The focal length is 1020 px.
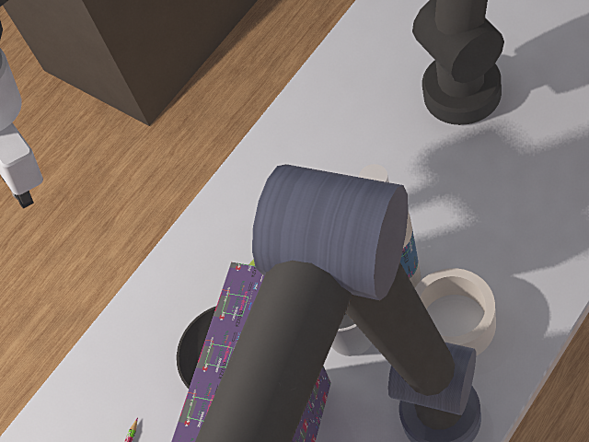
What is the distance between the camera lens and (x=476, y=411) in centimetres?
110.6

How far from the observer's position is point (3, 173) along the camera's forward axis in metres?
0.940

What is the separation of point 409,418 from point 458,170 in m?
0.350

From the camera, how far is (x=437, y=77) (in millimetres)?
1327

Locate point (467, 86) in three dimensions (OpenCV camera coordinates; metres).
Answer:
(0.222, -0.173, 1.301)

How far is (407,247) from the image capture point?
1.139 meters

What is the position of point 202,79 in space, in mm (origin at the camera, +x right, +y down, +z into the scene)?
(-210, -320, 2301)

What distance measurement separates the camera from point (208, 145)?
86.71 inches

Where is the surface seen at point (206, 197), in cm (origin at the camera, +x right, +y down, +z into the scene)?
(-11.8, -3.1, 136.0)

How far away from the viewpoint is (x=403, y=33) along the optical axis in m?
1.437

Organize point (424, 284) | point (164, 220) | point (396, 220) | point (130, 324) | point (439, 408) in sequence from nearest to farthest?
point (396, 220), point (439, 408), point (424, 284), point (130, 324), point (164, 220)

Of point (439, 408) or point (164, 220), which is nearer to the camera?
point (439, 408)

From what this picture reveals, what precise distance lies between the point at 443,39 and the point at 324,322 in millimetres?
728

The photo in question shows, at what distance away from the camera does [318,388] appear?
3.742 feet

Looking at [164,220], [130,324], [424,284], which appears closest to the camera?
[424,284]

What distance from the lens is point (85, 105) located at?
2.329 m

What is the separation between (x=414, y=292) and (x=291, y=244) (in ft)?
0.648

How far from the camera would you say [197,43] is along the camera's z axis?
89.26 inches

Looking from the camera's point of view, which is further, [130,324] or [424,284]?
[130,324]

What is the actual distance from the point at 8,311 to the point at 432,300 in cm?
115.3

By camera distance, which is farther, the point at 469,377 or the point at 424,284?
the point at 424,284

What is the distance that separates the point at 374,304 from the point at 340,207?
12.1 centimetres

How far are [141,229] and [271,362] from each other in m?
1.583
